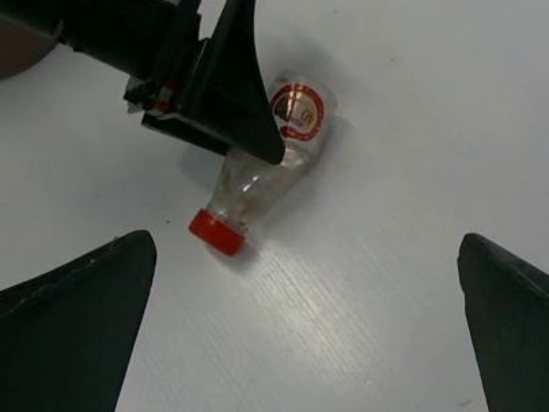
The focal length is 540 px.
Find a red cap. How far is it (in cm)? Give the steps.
Location: (211, 229)
Edge pixels: (194, 219), (239, 248)
Apparent size = sqrt((239 - 194)**2 + (248 - 219)**2) = 54 px
True size ~ 3.8 cm
Depth = focal length * true size / apparent size = 540 * 3.8 / 54 = 38.0 cm
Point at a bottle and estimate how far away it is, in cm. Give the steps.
Location: (250, 186)
Edge pixels: (213, 245), (319, 82)
Apparent size = sqrt((319 - 213)**2 + (245 - 82)**2) = 194 px
True size ~ 14.5 cm
Depth = focal length * true size / apparent size = 540 * 14.5 / 194 = 40.4 cm
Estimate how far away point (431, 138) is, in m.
0.421
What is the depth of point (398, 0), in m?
0.491
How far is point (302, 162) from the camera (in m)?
0.410
